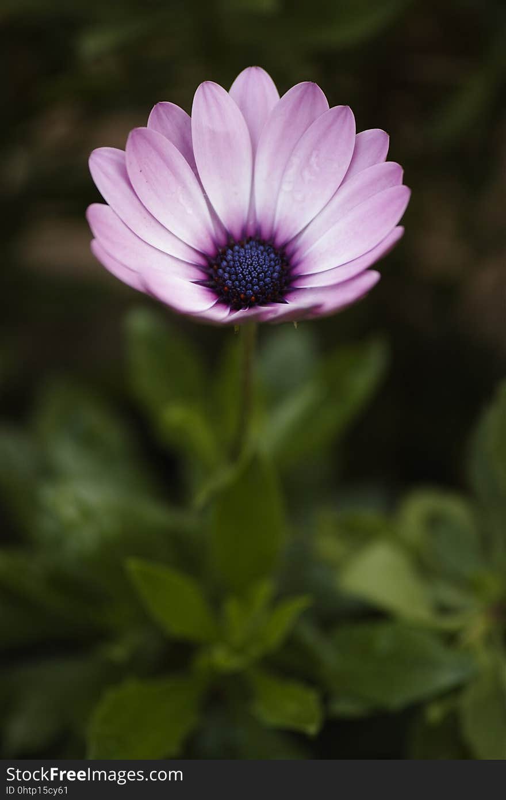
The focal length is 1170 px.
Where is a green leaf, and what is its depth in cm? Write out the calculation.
Pixel: (393, 664)
Endpoints: (328, 662), (475, 667)
Apparent size = √((475 - 328)² + (667 - 662)²) = 147 px
Real size ≈ 3.4 cm
Distance = focal length × real size / apparent size = 1170 × 3.4 / 147 = 27.1 cm
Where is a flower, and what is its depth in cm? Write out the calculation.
Pixel: (248, 203)
Endpoints: (89, 208), (409, 198)
Apparent size = √((409 - 89)² + (208 - 198)²) = 320 px
Real size ≈ 5.5 cm
Distance = focal length × real size / apparent size = 1170 × 5.5 / 320 = 20.1 cm
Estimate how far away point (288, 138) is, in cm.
20.1
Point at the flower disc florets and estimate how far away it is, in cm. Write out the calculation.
Pixel: (249, 274)
Endpoints: (210, 274), (288, 273)
Apparent size = √((288 - 210)² + (274 - 273)²) = 78 px
Real size ≈ 1.4 cm
Distance = focal length × real size / apparent size = 1170 × 1.4 / 78 = 21.0 cm
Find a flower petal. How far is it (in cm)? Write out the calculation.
Pixel: (282, 147)
Endpoints: (259, 233), (305, 82)
Apparent size = √((305 - 259)² + (233 - 82)²) = 158 px
Real size ≈ 2.7 cm
Distance = focal length × real size / apparent size = 1170 × 2.7 / 158 = 20.0 cm
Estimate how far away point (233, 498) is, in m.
0.265
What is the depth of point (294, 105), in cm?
19.9
